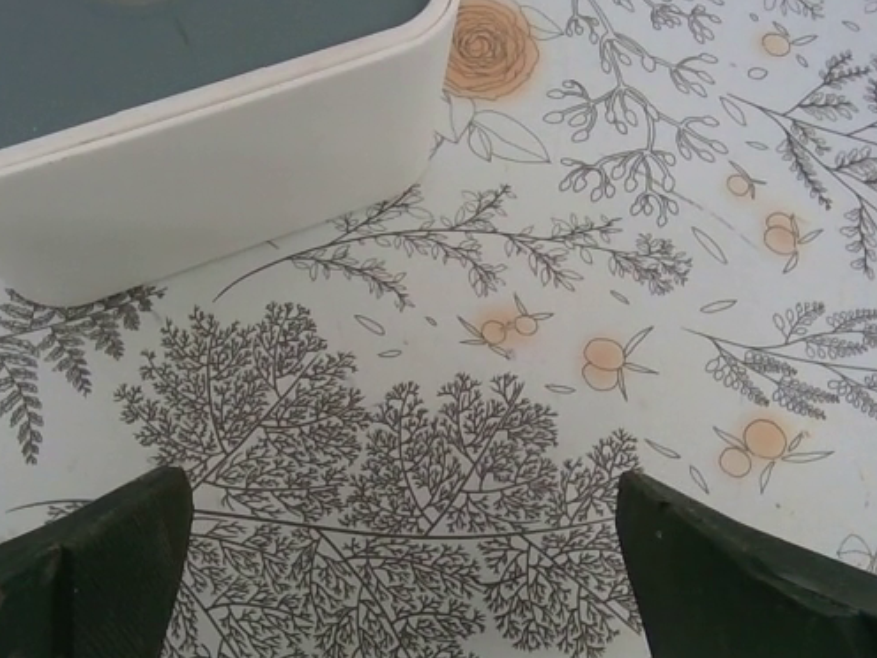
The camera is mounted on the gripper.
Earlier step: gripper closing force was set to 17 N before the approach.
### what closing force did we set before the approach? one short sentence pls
The closing force was set to 17 N.

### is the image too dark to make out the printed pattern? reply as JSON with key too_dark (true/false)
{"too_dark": false}

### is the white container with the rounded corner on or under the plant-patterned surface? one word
On

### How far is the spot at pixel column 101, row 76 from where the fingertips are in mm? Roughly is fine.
101

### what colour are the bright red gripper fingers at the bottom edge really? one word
Black

